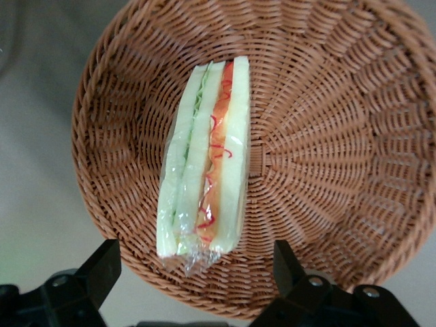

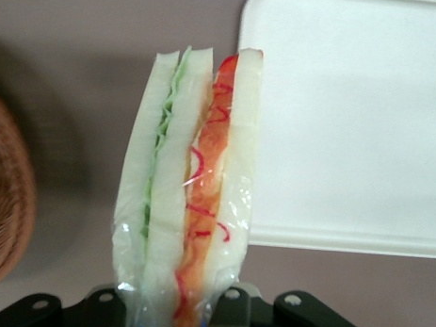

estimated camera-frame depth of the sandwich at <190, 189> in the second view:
130 millimeters
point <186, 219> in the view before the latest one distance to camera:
148 millimeters
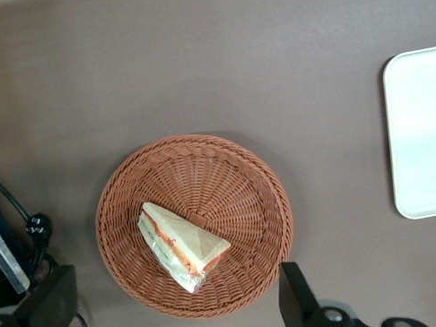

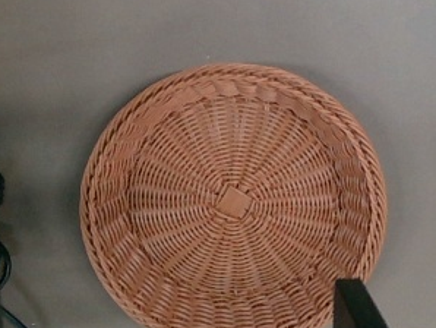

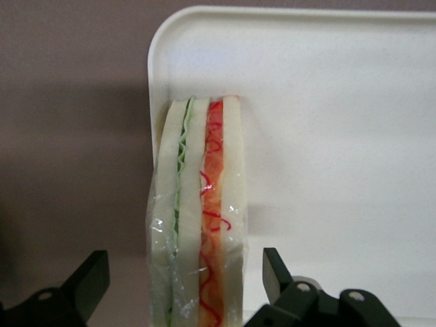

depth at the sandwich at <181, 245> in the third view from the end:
477 millimeters
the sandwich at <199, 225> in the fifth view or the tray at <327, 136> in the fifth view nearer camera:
the sandwich
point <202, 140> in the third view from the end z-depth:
495 millimeters
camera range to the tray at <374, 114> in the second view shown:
355 millimeters
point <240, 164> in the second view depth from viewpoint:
137 millimeters
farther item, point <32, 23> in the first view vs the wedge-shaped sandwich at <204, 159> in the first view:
point <32, 23> in the first view
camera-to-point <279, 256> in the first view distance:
135 millimeters
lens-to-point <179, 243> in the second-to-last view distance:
611 millimeters
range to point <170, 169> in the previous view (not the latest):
583 millimeters
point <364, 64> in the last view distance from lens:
174 millimeters
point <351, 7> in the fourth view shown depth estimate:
545 millimeters
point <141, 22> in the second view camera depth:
328 millimeters
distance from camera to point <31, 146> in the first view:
290 millimeters
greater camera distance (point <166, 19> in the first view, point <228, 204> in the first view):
point <166, 19> in the first view
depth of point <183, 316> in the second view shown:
111 millimeters
